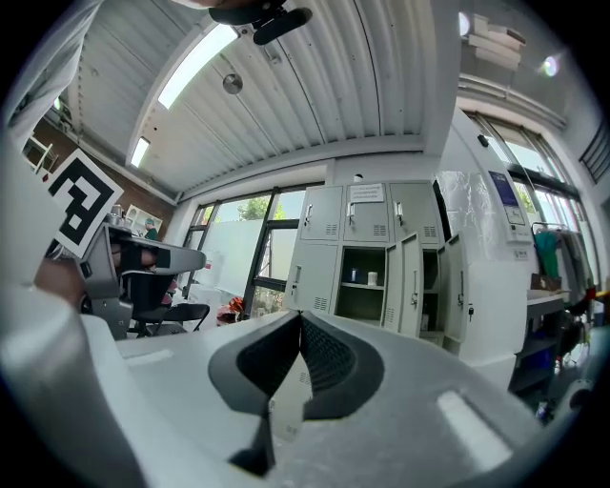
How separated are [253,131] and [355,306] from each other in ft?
7.652

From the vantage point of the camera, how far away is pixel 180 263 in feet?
0.440

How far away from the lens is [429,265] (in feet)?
2.267

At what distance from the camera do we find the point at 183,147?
1.826m

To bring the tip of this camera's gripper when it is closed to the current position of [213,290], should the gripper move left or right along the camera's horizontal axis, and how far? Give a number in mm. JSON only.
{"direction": "left", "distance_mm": 984}

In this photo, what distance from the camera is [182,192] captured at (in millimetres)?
3298

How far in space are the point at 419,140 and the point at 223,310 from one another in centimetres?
307.8

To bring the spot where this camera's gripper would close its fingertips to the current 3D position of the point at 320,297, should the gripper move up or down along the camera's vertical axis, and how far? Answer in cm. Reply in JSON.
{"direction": "down", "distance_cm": 26.0}

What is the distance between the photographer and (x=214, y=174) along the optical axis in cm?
254.8

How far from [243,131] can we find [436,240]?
93.34 inches

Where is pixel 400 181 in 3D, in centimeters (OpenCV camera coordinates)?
(64.1, -39.3, 80.3)

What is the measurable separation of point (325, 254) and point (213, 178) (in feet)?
10.220

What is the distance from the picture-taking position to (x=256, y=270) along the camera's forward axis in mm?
1843

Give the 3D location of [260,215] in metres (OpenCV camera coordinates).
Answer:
(-0.701, -0.417, 2.296)

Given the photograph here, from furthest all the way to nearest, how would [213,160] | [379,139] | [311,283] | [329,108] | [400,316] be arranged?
[213,160] > [379,139] > [329,108] > [311,283] > [400,316]

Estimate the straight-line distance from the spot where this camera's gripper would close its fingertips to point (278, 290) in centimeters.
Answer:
163.9

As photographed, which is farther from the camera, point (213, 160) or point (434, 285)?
point (213, 160)

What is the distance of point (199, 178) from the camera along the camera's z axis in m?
2.697

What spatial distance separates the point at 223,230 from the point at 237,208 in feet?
1.660

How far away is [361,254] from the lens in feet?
3.119

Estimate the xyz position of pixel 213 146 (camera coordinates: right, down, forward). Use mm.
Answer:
(-1437, -1529, 1852)

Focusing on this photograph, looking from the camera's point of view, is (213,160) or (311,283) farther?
(213,160)

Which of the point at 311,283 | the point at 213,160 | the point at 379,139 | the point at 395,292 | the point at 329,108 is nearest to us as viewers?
the point at 395,292

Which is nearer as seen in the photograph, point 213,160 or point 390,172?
point 390,172

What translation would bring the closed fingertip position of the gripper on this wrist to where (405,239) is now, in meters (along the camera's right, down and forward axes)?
(0.459, -0.060, 0.453)

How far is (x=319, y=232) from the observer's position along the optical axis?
908 millimetres

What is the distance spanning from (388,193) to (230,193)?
275.7cm
